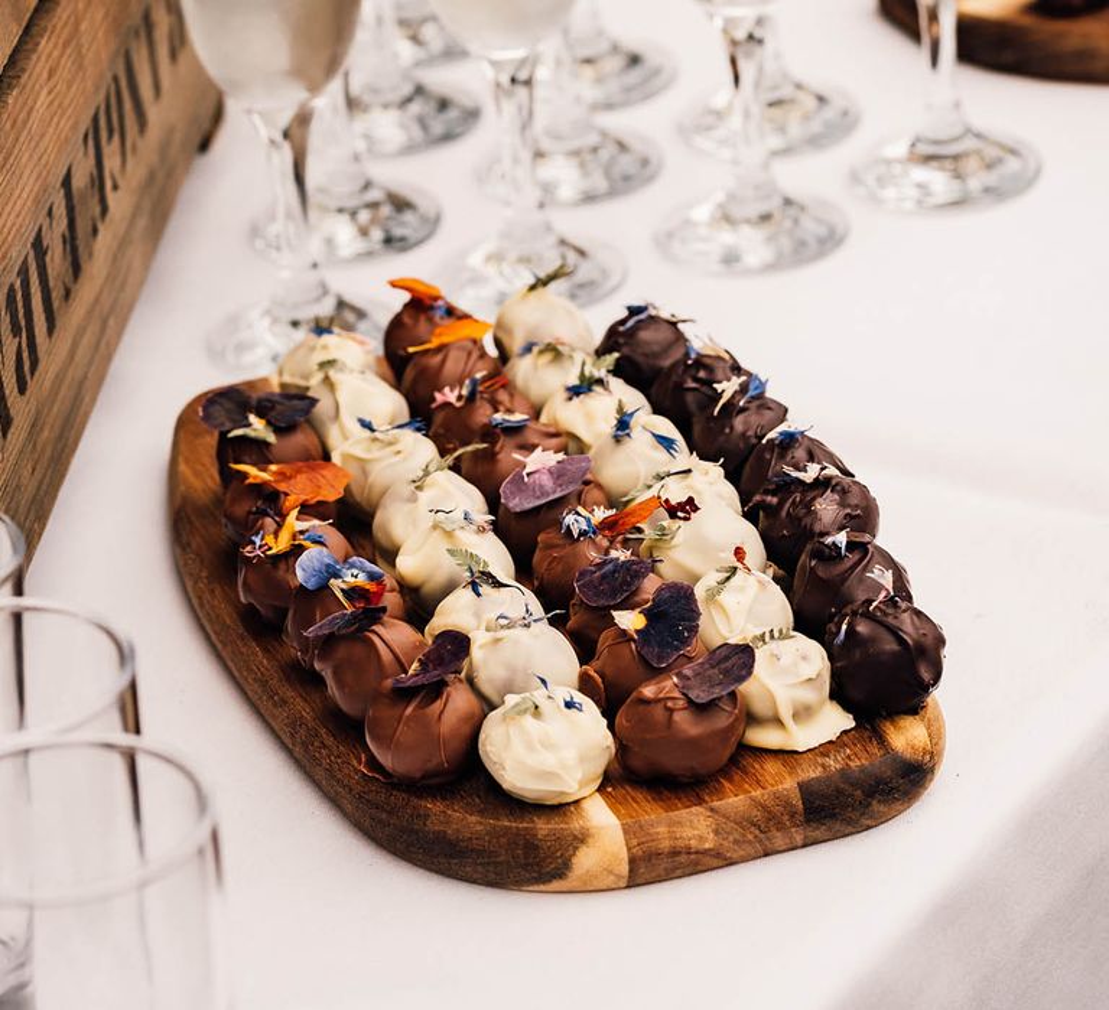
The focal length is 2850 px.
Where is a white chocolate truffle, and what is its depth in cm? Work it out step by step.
Location: (546, 746)
Opposite edges: (478, 742), (615, 749)
Apparent size = √((615 − 478)² + (749 − 742)²) = 137 px
Real size ≈ 3.3 cm
Distance = focal length × real size ÷ apparent size = 2850 × 3.3 ÷ 137 = 68.6 cm
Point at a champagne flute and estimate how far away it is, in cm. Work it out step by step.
Location: (780, 110)
Opposite edges: (679, 123), (854, 103)
Apparent size = √((854 − 679)² + (123 − 103)²) = 176 px
Real size ≈ 7.0 cm
Distance = focal length × real size ÷ apparent size = 2850 × 7.0 ÷ 176 = 113.4 cm
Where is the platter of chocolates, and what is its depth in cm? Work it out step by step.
Location: (558, 596)
Opposite edges: (176, 452), (939, 740)
Apparent size = √((939 − 176)² + (740 − 452)²) = 816 px
Real size ≈ 21.1 cm
Distance = focal length × real size ÷ apparent size = 2850 × 21.1 ÷ 816 = 73.7 cm
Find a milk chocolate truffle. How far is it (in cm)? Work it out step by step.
Location: (428, 717)
Opposite edges: (406, 782), (455, 632)
Apparent size = √((455 − 406)² + (782 − 632)²) = 158 px
Real size ≈ 3.9 cm
Distance = focal length × real size ÷ apparent size = 2850 × 3.9 ÷ 158 = 70.3 cm
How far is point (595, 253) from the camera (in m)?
1.034
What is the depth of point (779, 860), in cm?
69.6
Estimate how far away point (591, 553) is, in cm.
75.1
